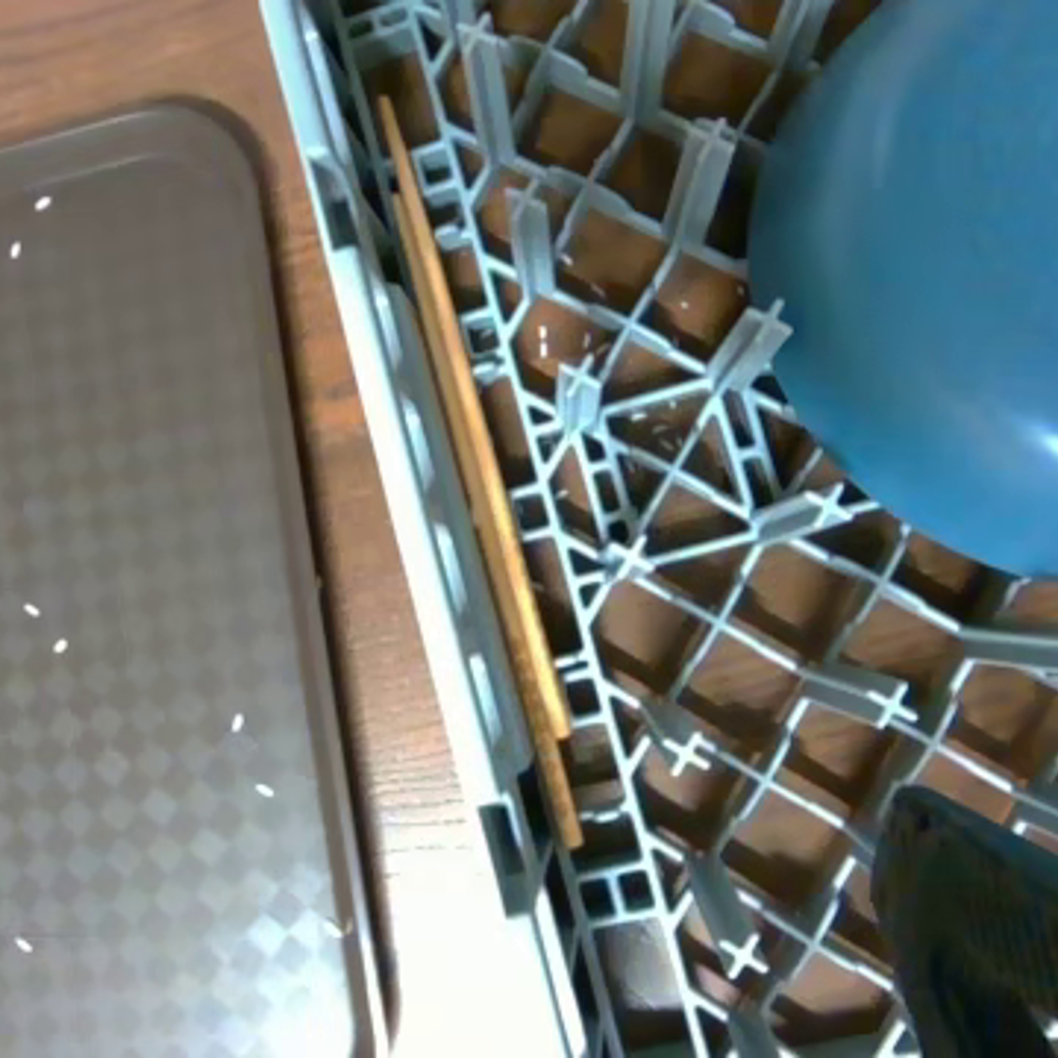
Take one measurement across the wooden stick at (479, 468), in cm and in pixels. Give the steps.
Physical size ≈ 27.4 cm
Edges: (380, 98), (580, 842)
Size in the image = √((580 - 380)² + (842 - 98)²) = 770 px
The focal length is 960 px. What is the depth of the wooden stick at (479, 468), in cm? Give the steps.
Depth = focal length × physical size / size in the image = 960 × 27.4 / 770 = 34.2 cm
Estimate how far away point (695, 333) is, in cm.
34.4
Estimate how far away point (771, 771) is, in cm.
30.8
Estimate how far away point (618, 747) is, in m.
0.323
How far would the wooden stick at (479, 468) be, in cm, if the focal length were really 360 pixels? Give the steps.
Depth = focal length × physical size / size in the image = 360 × 27.4 / 770 = 12.8 cm
